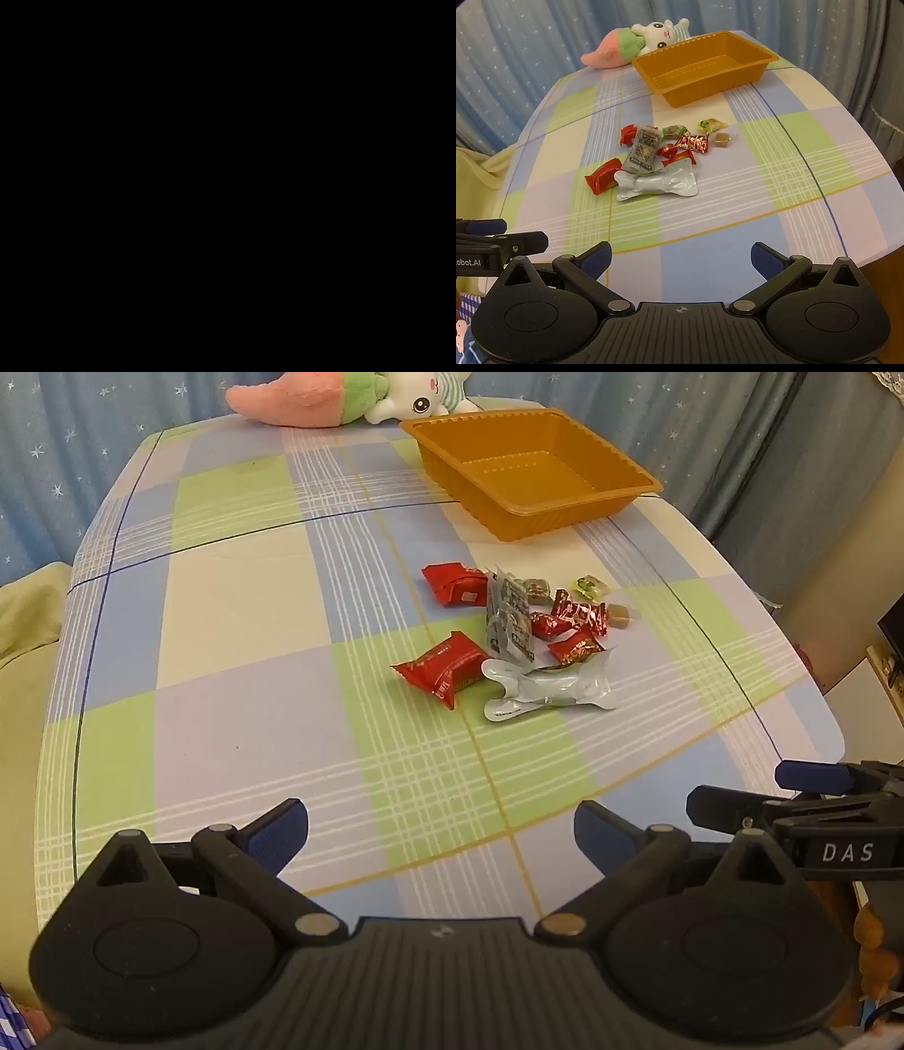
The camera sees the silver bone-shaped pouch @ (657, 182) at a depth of 28.3 centimeters.
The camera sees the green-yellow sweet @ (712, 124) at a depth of 33.8 centimeters.
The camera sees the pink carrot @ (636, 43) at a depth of 55.2 centimeters.
